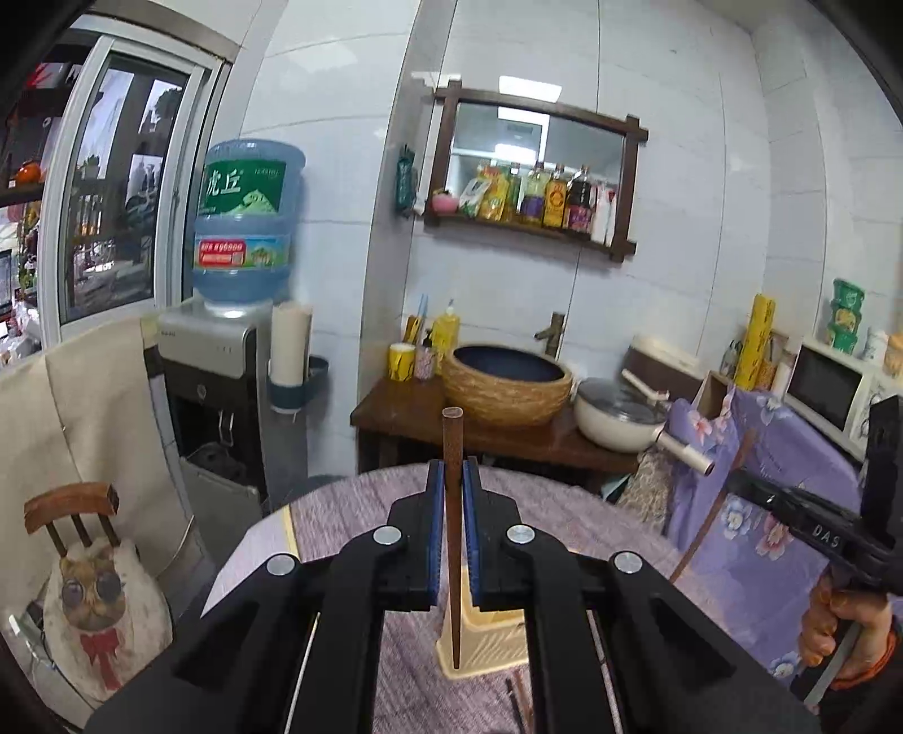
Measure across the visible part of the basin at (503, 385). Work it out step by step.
Physical span ≈ 34.5 cm
Edge pixels: (442, 372), (566, 400)
Span in pixels = √((566 − 442)² + (400 − 372)²) = 127 px
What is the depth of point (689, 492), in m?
0.735
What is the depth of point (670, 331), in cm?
113.4
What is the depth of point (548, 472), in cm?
90.9
